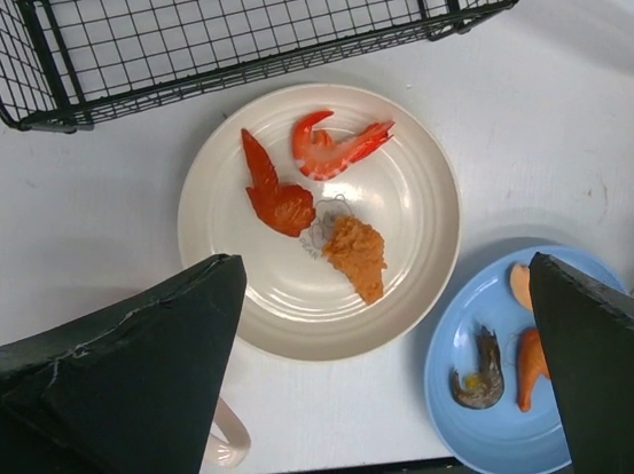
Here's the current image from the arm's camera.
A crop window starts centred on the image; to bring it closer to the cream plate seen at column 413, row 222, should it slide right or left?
right

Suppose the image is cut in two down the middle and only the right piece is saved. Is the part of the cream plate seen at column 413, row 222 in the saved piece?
yes

